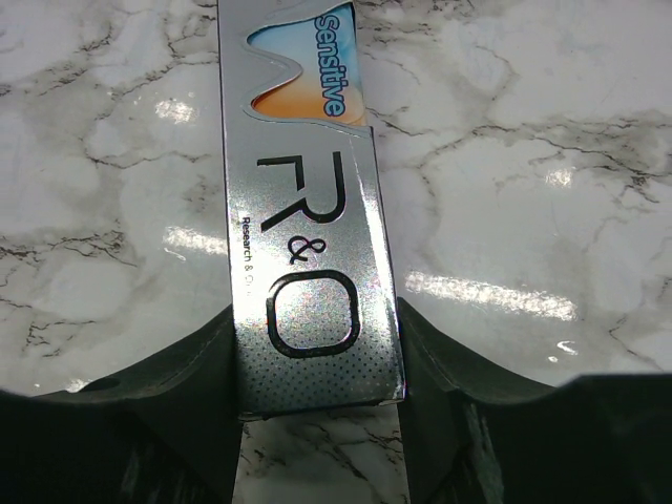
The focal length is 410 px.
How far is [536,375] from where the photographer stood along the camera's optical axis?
158mm

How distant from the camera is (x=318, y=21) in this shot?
14.4 cm

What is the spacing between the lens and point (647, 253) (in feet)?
0.546

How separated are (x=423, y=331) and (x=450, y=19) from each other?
15.7 cm

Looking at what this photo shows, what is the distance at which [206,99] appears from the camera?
186 millimetres

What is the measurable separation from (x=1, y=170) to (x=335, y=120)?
0.157 metres

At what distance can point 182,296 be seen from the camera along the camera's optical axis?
0.551 ft

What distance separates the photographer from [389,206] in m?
0.173

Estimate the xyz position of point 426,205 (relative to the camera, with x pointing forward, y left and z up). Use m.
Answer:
(0.173, -0.037, 0.021)

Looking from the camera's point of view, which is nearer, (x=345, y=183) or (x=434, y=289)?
(x=345, y=183)

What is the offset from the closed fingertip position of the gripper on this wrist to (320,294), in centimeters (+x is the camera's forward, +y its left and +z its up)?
(-2.7, -0.1, 0.8)

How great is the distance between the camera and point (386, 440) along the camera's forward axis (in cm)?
7.9

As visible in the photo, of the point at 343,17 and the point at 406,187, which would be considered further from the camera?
the point at 406,187

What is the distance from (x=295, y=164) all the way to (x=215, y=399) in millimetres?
81

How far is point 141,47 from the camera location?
193 mm

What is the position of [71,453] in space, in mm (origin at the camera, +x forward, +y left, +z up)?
(41, 27, -20)

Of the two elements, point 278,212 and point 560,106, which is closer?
point 278,212

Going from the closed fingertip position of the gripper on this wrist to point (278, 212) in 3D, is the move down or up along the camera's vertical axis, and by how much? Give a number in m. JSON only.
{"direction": "up", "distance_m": 0.033}

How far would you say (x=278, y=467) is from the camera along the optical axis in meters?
0.154

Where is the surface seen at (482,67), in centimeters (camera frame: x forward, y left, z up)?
(18.6, -6.5, 8.5)

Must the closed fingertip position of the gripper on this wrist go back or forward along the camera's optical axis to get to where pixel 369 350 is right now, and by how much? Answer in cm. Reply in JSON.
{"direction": "back", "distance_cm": 3.1}

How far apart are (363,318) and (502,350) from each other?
0.072 metres

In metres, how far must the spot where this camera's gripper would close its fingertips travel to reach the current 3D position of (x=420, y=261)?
0.047

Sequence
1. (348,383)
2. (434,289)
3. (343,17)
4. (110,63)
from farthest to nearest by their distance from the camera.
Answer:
(110,63), (434,289), (343,17), (348,383)

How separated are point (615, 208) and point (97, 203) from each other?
0.221 metres

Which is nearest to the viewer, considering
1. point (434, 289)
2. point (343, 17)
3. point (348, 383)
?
point (348, 383)

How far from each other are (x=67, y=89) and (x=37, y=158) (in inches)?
1.38
